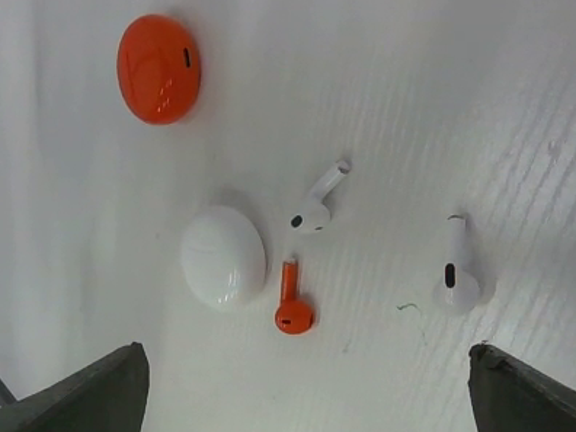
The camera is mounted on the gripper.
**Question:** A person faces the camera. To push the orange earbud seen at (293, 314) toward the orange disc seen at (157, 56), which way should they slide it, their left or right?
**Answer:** right

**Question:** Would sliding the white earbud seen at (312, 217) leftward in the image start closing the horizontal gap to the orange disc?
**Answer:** yes

